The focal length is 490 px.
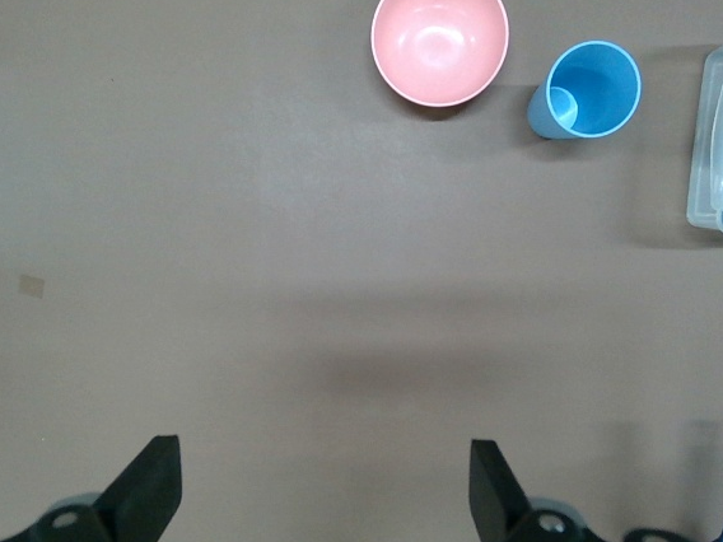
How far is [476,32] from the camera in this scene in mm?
517

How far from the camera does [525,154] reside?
21.67 inches

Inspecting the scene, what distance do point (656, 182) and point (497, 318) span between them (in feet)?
0.77

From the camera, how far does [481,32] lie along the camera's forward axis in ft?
1.68

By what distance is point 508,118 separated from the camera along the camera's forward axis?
1.794 feet

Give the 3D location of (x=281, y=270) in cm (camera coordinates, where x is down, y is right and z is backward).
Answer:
(-0.1, -9.2, -57.5)

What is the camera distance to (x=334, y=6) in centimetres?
53.9

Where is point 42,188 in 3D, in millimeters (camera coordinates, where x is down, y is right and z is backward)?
(-97, -374, -574)

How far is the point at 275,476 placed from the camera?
1.987 feet

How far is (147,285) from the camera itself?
0.58m

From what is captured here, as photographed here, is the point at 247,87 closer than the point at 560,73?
No

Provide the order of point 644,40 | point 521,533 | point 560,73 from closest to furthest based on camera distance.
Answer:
point 521,533, point 560,73, point 644,40

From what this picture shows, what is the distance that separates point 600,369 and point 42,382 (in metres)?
0.67

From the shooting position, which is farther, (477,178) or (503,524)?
(477,178)

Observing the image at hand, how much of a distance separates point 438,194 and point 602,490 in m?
0.41

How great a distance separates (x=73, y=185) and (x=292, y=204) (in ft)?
0.85

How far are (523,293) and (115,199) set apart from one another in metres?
0.49

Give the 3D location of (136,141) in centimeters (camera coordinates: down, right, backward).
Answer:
(-14.9, -25.8, -56.4)

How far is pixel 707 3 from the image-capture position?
0.53 meters

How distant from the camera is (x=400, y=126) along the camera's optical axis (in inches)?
21.72

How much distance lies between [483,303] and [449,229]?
9.4 centimetres

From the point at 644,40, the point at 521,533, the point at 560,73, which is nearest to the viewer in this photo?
the point at 521,533

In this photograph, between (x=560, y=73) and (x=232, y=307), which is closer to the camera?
(x=560, y=73)
